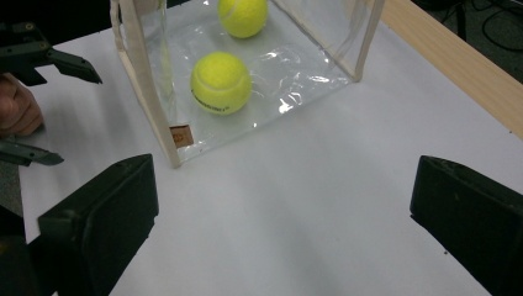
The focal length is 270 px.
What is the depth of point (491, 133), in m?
0.293
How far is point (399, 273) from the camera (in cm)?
23.3
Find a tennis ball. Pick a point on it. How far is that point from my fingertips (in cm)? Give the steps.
Where the fingertips would meet: pixel (282, 163), depth ≈ 11.2 cm
Tennis ball: pixel (220, 77), depth ≈ 26.8 cm
Forward = object depth - fingertip depth = 26.8 - 11.2 = 15.6 cm
Right of the fingertips ≈ -5.0 cm
Down from the fingertips ≈ -7.7 cm
Distance = √(forward² + right² + down²) = √(15.6² + (-5.0)² + (-7.7)²) = 18.1 cm
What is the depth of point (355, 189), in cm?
27.0
